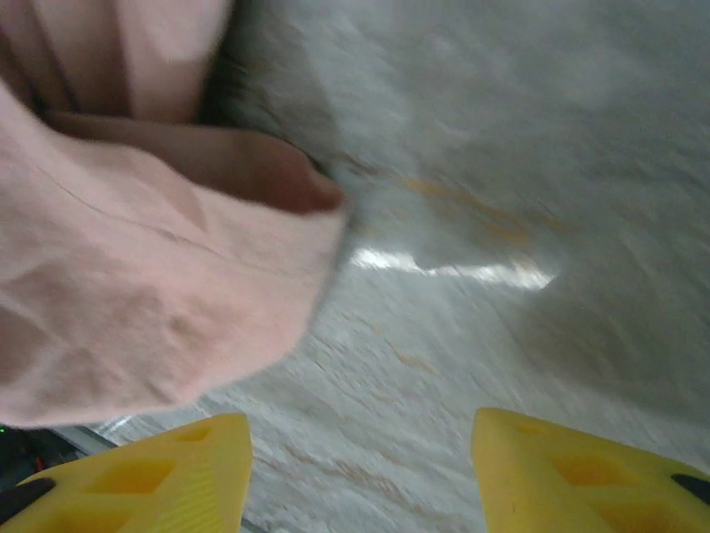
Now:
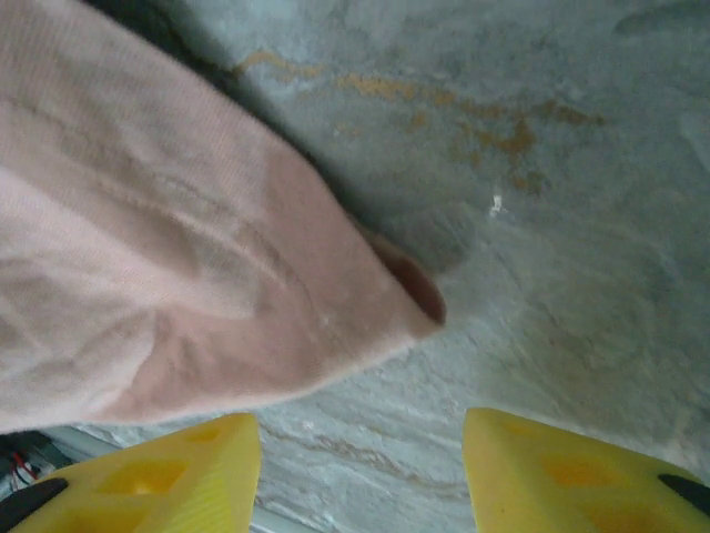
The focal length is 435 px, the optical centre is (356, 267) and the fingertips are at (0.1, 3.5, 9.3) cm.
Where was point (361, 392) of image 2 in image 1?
[380, 420]
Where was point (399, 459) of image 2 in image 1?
[407, 487]
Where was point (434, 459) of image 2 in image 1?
[437, 489]
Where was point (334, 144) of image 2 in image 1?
[385, 219]
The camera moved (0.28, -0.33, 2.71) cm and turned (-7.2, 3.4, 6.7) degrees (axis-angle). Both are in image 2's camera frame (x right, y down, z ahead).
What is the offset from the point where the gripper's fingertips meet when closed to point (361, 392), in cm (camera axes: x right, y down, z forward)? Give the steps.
Match in image 1: (380, 420)
Lens distortion: small
Without the rotation = (380, 420) rotated by (7.2, -3.4, -6.7) degrees = (368, 359)
Parallax in y = 359 - 392 = -33 px
Pixels from centre = 359 - 267 = 92 px
Depth = (focal length * move down - pixels from centre * move ahead) / parallax = (435 * (-0.33) - 92 * 2.71) / (-33) = (-143.55 - 249.32) / (-33) = -392.87 / (-33) = 11.9 cm
Right of the camera = (x - centre x) * depth / focal length = (361 - 356) * 11.9 / 435 = 0.1 cm
Down from the camera = (y - centre y) * depth / focal length = (392 - 267) * 11.9 / 435 = 3.4 cm
From the fingertips = (right, down, depth) - fingertips = (0.1, 3.4, 11.9) - (0.1, 3.5, 9.3) = (0.0, -0.1, 2.6) cm
Between the fingers? no
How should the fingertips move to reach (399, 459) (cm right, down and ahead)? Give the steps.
Match in image 1: (407, 487)
Lens distortion: small
Without the rotation = (407, 487) rotated by (7.2, -3.4, -6.7) degrees = (400, 416)
Parallax in y = 416 - 459 = -43 px
Pixels from centre = 416 - 267 = 149 px
Depth = (focal length * move down - pixels from centre * move ahead) / parallax = (435 * (-0.33) - 149 * 2.71) / (-43) = (-143.55 - 403.79) / (-43) = -547.34 / (-43) = 12.7 cm
Right of the camera = (x - centre x) * depth / focal length = (399 - 356) * 12.7 / 435 = 1.3 cm
Down from the camera = (y - centre y) * depth / focal length = (459 - 267) * 12.7 / 435 = 5.6 cm
From the fingertips = (right, down, depth) - fingertips = (1.3, 5.6, 12.7) - (0.1, 3.5, 9.3) = (1.2, 2.1, 3.4) cm
Between the fingers? no
